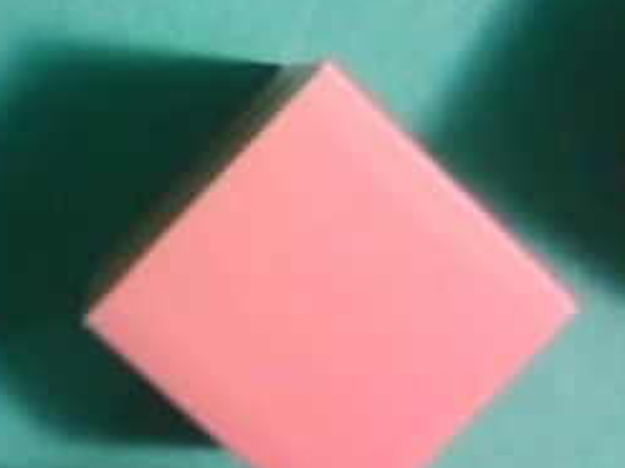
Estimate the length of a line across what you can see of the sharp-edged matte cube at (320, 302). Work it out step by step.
Actual size ~ 3.0 cm
Endpoints: (202, 424), (444, 176)
Size in pixels = sqrt((444 - 202)**2 + (424 - 176)**2) = 347 px
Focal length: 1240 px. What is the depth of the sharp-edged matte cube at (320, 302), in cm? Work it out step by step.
Depth = focal length * actual size / size in pixels = 1240 * 3.0 / 347 = 10.7 cm
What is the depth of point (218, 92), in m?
0.133
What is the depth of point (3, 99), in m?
0.131
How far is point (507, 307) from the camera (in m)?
0.106
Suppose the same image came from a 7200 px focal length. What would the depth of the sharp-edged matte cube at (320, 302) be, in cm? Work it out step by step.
Depth = focal length * actual size / size in pixels = 7200 * 3.0 / 347 = 62.2 cm
